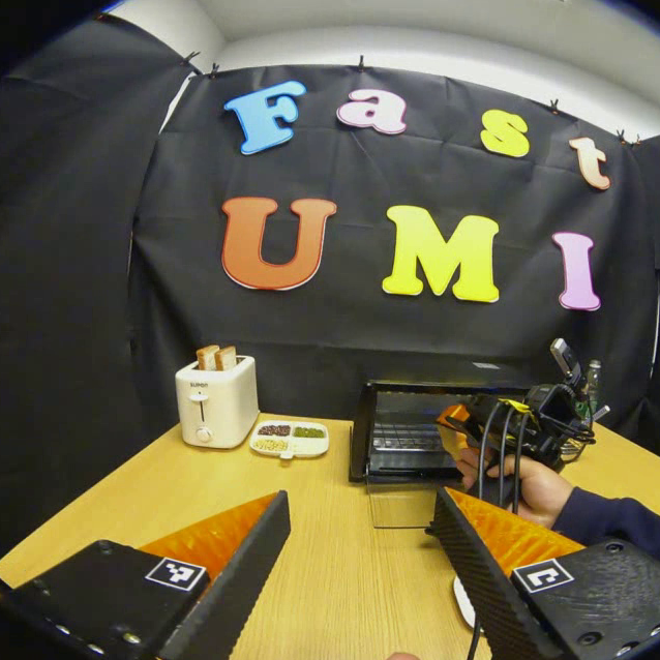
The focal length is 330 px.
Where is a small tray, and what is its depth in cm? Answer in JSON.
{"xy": [274, 439], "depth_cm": 59.5}
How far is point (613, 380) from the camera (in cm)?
89.3
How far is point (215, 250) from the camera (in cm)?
76.9
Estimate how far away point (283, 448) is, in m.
0.561
